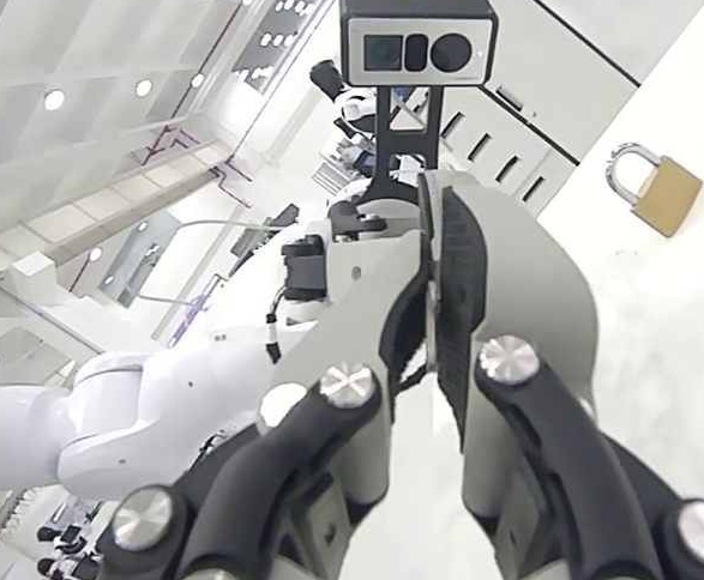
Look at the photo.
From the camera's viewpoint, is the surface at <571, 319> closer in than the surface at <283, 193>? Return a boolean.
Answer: True
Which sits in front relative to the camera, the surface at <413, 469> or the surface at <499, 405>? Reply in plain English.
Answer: It looks like the surface at <499, 405> is nearer.
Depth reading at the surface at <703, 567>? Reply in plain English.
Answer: I'd say 0.068m.
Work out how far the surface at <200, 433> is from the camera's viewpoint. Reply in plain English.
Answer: Its depth is about 0.470m.
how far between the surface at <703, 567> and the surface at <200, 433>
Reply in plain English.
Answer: About 0.439m.
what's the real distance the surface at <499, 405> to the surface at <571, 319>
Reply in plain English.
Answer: Around 0.024m, point to point.
